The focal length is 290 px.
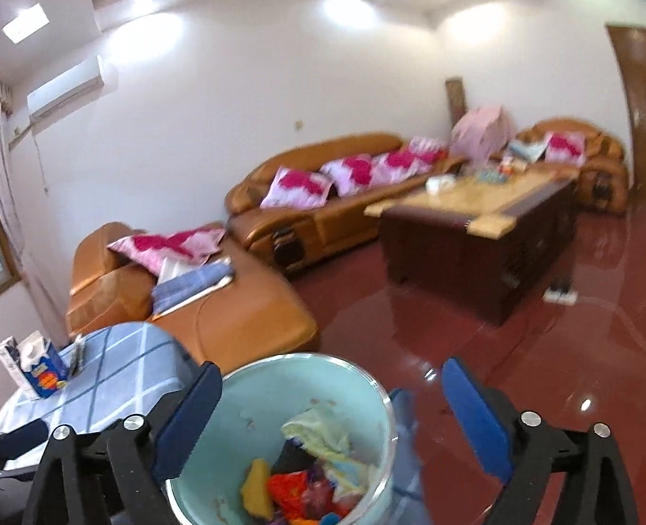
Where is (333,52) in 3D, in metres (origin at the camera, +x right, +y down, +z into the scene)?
(0.101, -2.443, 2.741)

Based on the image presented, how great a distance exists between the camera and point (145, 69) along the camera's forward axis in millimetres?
1905

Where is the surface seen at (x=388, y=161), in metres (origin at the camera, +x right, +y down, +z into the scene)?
(0.593, -0.938, 2.525)

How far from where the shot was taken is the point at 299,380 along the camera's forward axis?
0.316 metres

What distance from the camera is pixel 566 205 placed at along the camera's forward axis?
1.225 m

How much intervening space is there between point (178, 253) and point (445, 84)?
4356 millimetres

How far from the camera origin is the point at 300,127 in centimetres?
276.8

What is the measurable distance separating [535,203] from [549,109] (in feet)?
8.928

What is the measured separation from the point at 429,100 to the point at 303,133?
6.861 feet

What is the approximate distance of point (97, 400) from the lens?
0.286 metres

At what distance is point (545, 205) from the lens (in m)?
1.038

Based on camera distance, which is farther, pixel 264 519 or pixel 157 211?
pixel 157 211

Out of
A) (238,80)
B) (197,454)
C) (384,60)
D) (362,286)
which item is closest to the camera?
(197,454)

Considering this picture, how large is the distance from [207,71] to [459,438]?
3211mm

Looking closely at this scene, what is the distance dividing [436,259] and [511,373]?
0.603 m

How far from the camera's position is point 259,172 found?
2.440m

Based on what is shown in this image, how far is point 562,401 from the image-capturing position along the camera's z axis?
1.989 feet

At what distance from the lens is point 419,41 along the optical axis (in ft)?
10.614

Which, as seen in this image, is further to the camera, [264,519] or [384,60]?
[384,60]

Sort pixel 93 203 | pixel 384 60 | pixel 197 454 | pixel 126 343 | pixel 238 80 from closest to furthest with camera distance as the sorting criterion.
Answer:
pixel 197 454 < pixel 126 343 < pixel 93 203 < pixel 238 80 < pixel 384 60

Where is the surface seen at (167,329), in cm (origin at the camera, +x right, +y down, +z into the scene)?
(-56.5, 23.3, 92.7)

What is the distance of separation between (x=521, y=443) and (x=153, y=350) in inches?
17.47

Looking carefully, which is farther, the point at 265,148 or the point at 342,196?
the point at 265,148
